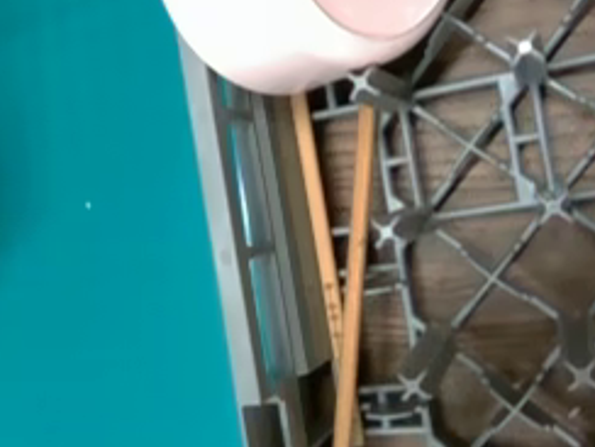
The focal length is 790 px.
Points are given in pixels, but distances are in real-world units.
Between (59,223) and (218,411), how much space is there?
0.131m

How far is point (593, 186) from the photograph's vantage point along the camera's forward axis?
33.7 centimetres

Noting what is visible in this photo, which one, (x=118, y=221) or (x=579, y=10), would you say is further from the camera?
(x=118, y=221)

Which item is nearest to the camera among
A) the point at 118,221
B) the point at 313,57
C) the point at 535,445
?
the point at 313,57

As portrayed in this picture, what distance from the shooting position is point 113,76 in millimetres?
402

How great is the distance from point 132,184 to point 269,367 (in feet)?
0.484

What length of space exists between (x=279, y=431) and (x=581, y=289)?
138mm

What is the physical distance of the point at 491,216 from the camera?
0.349 meters

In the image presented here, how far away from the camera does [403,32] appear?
0.275 meters

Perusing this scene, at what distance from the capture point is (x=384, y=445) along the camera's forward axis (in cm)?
36.5

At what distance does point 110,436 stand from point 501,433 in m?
0.196

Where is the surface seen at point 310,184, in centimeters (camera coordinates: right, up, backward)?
(0.4, 1.7, -35.5)

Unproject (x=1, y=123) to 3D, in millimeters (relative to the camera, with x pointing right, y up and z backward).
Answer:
(-167, 56, -425)

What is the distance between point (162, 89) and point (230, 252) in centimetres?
14.3

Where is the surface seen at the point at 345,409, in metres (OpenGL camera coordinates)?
(0.018, -0.074, -0.327)

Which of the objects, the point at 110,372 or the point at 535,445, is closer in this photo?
the point at 535,445

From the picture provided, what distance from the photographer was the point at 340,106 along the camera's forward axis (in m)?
0.359

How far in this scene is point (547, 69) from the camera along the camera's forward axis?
334 mm

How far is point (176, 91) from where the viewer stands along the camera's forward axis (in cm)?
39.1

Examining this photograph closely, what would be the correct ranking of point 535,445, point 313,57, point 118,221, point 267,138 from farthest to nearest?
point 118,221 → point 535,445 → point 267,138 → point 313,57

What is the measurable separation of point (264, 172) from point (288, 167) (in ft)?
0.081

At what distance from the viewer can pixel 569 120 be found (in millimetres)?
338

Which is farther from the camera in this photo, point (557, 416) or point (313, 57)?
point (557, 416)
